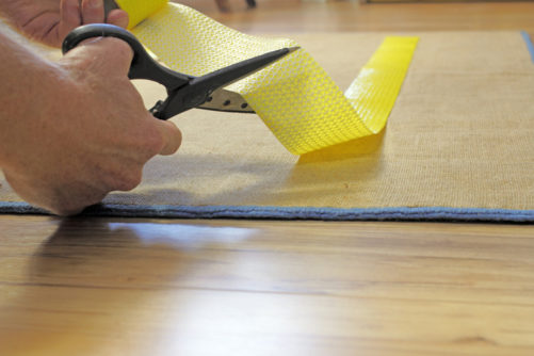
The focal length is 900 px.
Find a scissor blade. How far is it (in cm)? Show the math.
Position in the image: (237, 71)
Edges: (191, 90), (297, 47)
Size in the image = √((297 - 191)² + (90 - 47)²) = 114 px
Real size ≈ 10.1 cm
Depth = focal length · real size / size in the image = 900 · 10.1 / 114 = 79.7 cm
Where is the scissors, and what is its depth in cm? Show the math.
Position in the image: (179, 81)
Edges: (64, 43), (252, 109)
Size in the image = √((252 - 64)² + (109 - 43)²) = 199 px
Real size ≈ 17.6 cm
Depth = focal length · real size / size in the image = 900 · 17.6 / 199 = 79.6 cm
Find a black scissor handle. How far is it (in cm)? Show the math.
Position in the image: (139, 54)
Edges: (76, 28), (187, 83)
Size in the image = √((187 - 76)² + (83 - 28)²) = 124 px
Real size ≈ 10.6 cm
Depth = focal length · real size / size in the image = 900 · 10.6 / 124 = 76.9 cm
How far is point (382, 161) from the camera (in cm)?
82.2
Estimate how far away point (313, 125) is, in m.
0.841
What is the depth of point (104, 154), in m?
0.706
